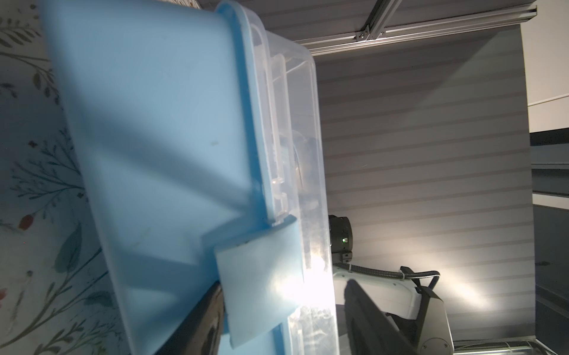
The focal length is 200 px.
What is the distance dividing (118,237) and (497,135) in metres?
0.96

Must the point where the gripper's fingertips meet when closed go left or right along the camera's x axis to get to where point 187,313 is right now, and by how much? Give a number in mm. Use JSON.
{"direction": "left", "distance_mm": 42}

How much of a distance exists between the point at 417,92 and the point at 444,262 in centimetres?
55.2

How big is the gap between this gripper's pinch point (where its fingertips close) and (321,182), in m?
0.07

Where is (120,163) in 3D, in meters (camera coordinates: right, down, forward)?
(-0.060, -0.005, 0.073)

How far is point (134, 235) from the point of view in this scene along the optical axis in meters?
0.08

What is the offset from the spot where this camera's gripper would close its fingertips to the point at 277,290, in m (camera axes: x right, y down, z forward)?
(-0.003, 0.001, 0.004)

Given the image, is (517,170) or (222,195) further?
(517,170)

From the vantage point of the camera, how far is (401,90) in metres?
0.66

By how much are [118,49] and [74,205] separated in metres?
0.13

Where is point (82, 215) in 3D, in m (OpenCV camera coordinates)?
(-0.148, 0.026, 0.145)

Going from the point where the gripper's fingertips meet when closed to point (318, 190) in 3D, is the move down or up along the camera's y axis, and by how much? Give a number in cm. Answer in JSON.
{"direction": "up", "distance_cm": 4.3}

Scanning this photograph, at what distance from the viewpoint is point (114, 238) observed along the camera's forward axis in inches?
2.94

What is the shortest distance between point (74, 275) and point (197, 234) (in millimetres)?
123

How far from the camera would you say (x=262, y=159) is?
0.318 ft

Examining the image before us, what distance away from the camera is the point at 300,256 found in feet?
0.34

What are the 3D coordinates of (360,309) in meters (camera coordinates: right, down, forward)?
(0.029, 0.047, 0.076)

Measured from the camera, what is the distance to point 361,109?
2.184 ft

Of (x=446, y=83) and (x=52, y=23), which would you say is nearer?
(x=52, y=23)

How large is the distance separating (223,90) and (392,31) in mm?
733

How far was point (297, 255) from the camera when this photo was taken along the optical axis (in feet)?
0.34

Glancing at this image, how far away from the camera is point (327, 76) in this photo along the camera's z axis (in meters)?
0.66

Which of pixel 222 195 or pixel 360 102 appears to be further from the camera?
pixel 360 102

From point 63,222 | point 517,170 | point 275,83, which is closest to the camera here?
point 275,83

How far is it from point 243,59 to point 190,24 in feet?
0.07

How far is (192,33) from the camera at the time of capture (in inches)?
3.14

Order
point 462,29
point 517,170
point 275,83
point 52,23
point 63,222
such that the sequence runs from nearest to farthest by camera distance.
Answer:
point 52,23 < point 275,83 < point 63,222 < point 462,29 < point 517,170
